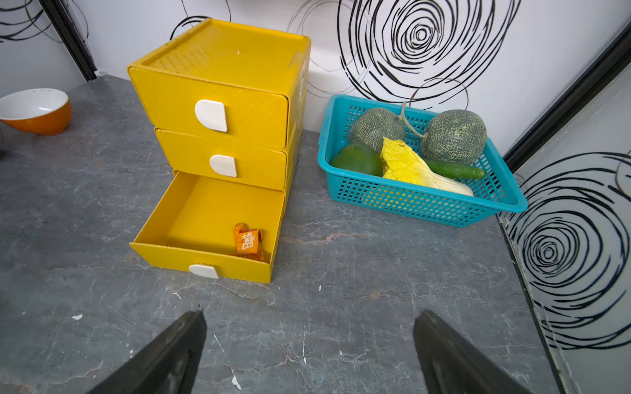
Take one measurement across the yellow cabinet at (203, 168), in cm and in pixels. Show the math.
True span: about 37.3 cm
Edges: (189, 266), (226, 22)
Span in pixels = sqrt((226 - 189)^2 + (266 - 22)^2) = 247 px
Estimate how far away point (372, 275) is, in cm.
36.4
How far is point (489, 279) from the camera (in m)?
0.382
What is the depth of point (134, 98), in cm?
60.4
